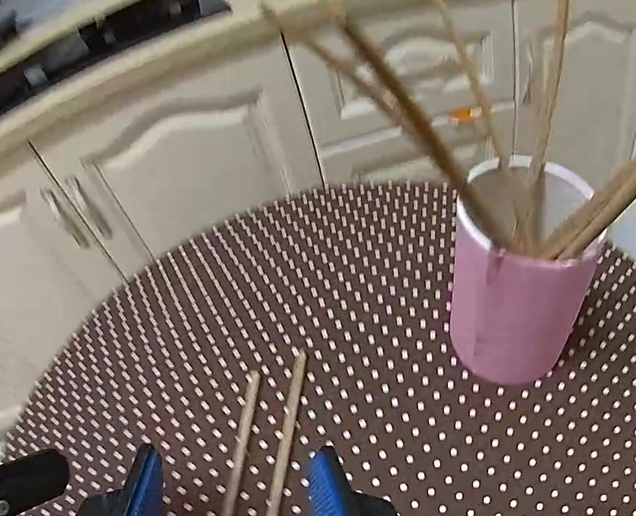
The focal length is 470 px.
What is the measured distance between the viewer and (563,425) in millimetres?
239

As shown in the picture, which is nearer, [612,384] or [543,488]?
[543,488]

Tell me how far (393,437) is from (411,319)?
0.08 metres

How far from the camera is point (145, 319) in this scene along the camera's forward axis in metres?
0.35

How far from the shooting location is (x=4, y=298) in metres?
0.75

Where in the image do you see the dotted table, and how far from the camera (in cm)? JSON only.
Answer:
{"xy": [617, 492], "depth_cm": 20.3}

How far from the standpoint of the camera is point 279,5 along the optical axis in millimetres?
601

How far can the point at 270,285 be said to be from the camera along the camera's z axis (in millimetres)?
352

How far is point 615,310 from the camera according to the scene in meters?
0.28

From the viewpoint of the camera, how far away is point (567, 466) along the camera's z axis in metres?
0.22

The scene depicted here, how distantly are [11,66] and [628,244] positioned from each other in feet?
4.75

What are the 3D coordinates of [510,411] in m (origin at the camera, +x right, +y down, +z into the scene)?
(0.117, 0.084, 0.251)

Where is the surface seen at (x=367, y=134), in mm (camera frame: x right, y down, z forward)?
(87, -208, 768)

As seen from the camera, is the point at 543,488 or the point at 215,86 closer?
the point at 543,488

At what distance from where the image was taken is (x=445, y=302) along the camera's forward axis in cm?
31.3

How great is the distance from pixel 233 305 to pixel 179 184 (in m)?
0.44

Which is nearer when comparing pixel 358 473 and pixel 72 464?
pixel 358 473

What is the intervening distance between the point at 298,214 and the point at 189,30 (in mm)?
392

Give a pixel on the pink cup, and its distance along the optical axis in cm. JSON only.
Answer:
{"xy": [518, 310], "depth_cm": 21.5}
